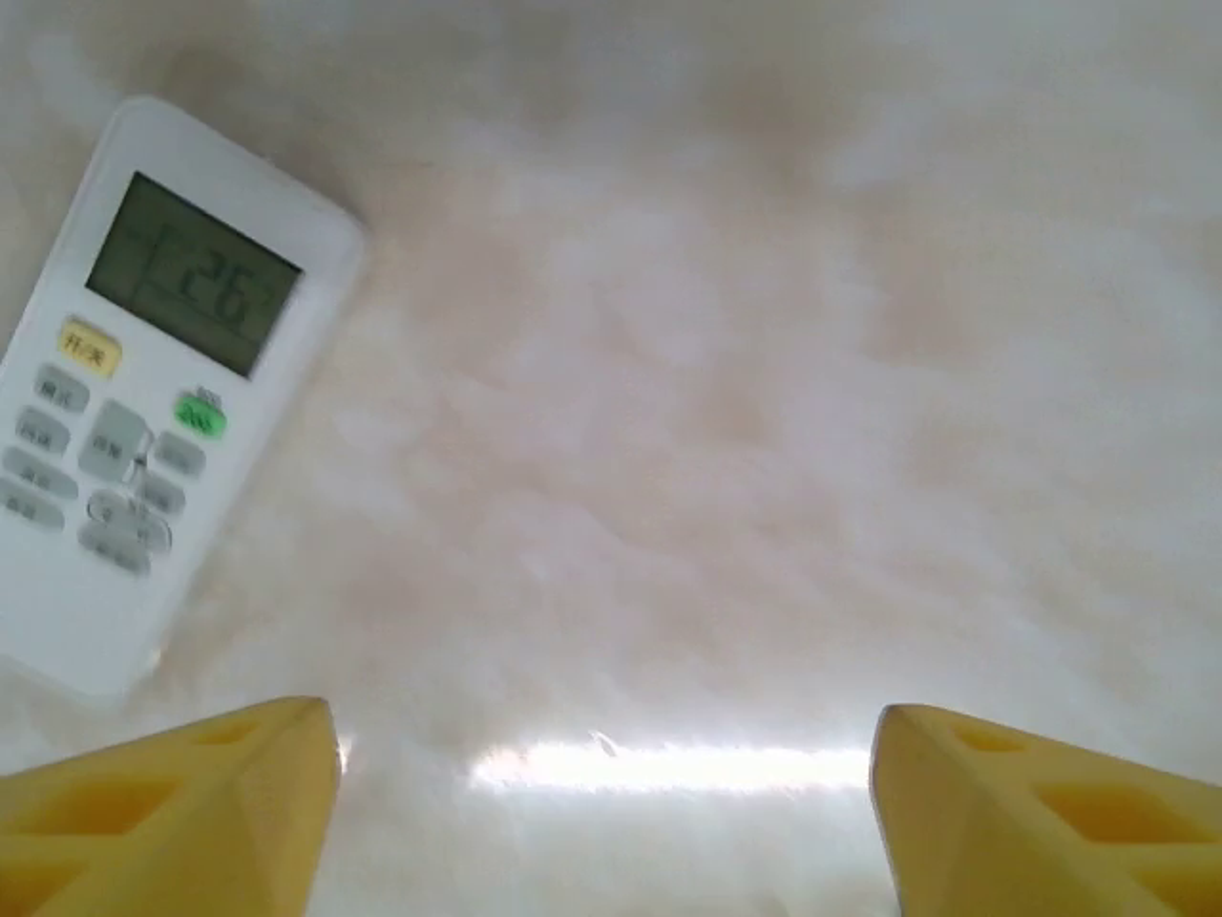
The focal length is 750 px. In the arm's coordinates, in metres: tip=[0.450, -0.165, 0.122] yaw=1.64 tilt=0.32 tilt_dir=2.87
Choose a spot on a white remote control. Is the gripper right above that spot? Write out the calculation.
White remote control: pixel (197, 277)
Where the gripper would land: (562, 544)
Error right in the image ≈ -0.076 m
Error up in the image ≈ 0.062 m
Image right, in the arm's axes = (cos(yaw), sin(yaw)) = (cos(1.64), sin(1.64)) = (-0.069, 0.998)
Image up, in the arm's axes = (-sin(yaw), cos(yaw)) = (-0.998, -0.069)
Move = error right * image right + error up * image up = -0.076 * (-0.069, 0.998) + 0.062 * (-0.998, -0.069) = (-0.057, -0.080) m
Goal = tip + move = (0.450, -0.165) + (-0.057, -0.080) = (0.393, -0.245) m
Distance to move = sqrt((-0.057)^2 + (-0.080)^2) = 0.098 m
Lined up (within 0.02 m)? 0.098 >= 0.02, so no
